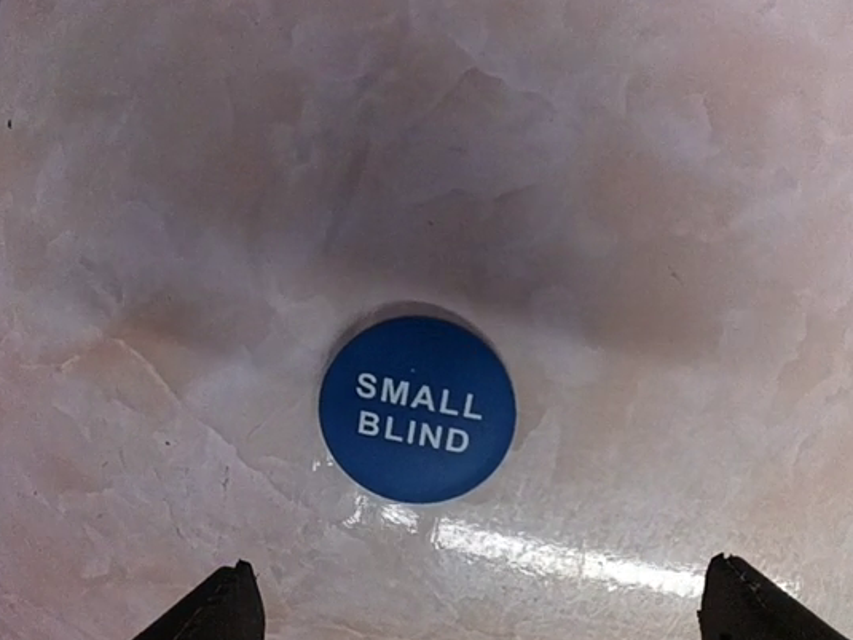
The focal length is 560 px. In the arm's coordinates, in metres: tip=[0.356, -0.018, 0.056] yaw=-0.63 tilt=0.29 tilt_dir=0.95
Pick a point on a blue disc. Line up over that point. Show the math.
Blue disc: pixel (418, 402)
Going straight down, the gripper lands at: (477, 489)
Offset right in the picture ≈ -0.014 m
Offset up in the picture ≈ 0.023 m
Picture right, in the arm's axes = (cos(yaw), sin(yaw)) = (cos(-0.63), sin(-0.63)) = (0.808, -0.589)
Picture up, in the arm's axes = (-sin(yaw), cos(yaw)) = (0.589, 0.808)
Move = offset right × picture right + offset up × picture up = -0.014 × (0.808, -0.589) + 0.023 × (0.589, 0.808) = (0.002, 0.027) m
New position = tip + move = (0.356, -0.018) + (0.002, 0.027) = (0.358, 0.009) m
Distance to move = √(0.002² + 0.027²) = 0.027 m
Lined up before moving (within 0.02 m)? 0.027 ≥ 0.02, so no
